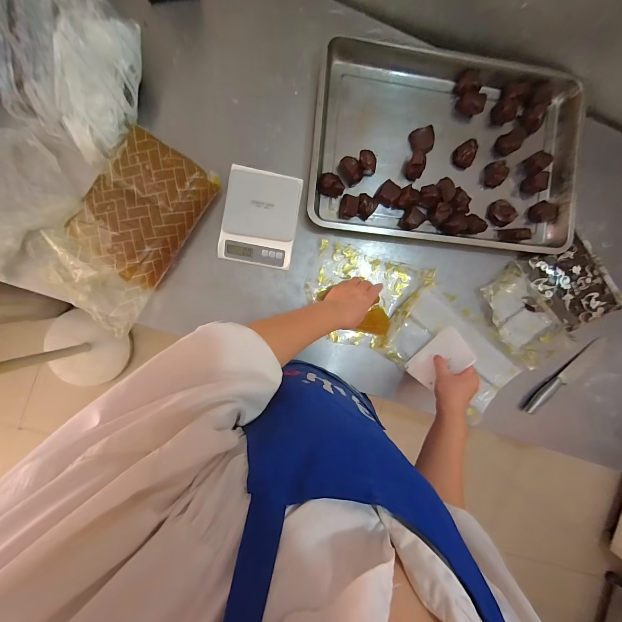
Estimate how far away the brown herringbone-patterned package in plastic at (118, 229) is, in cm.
52.1
